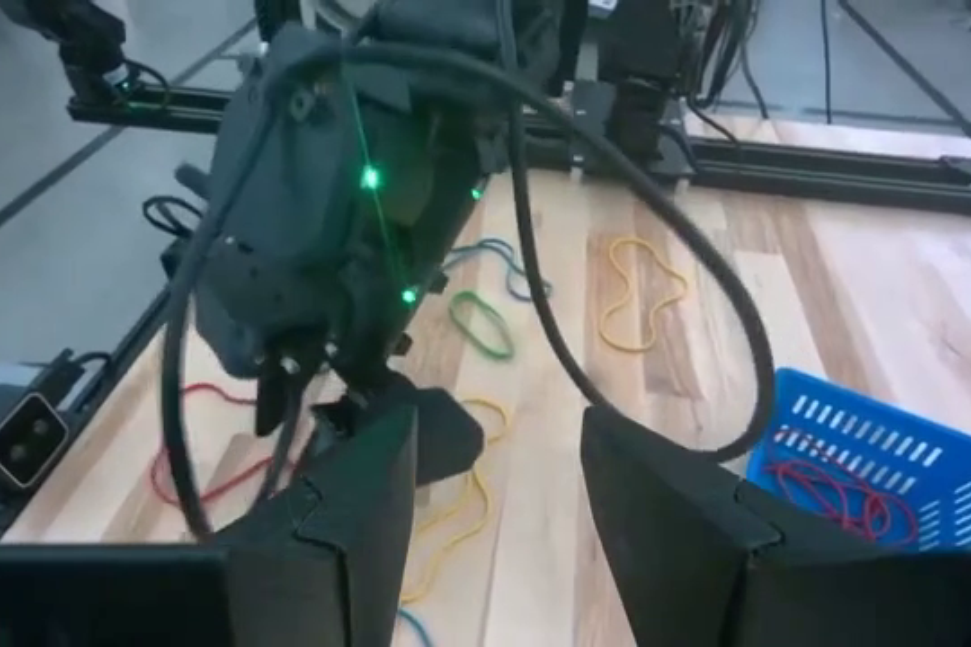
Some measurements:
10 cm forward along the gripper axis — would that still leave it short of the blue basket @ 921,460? yes
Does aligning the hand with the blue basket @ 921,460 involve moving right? yes
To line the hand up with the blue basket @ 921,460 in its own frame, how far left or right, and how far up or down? right 26.1 cm, down 13.2 cm
